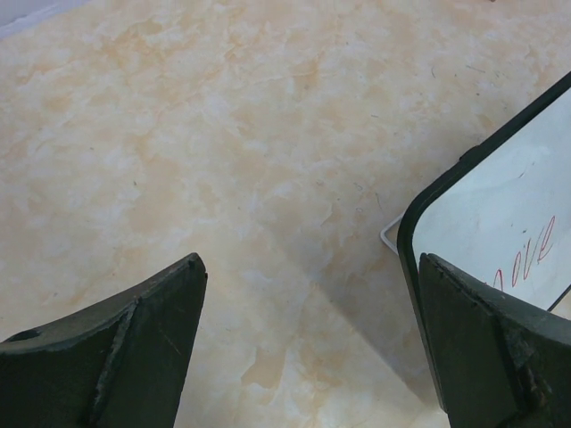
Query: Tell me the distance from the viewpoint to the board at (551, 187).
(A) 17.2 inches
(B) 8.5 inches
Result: (B)
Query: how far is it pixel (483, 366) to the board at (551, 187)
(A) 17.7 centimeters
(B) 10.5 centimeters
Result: (A)
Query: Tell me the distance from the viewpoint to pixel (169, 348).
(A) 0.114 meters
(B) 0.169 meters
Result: (A)
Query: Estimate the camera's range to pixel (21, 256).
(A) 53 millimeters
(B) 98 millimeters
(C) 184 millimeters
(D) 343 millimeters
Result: (D)
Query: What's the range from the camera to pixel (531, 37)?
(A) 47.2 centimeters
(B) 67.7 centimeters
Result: (A)
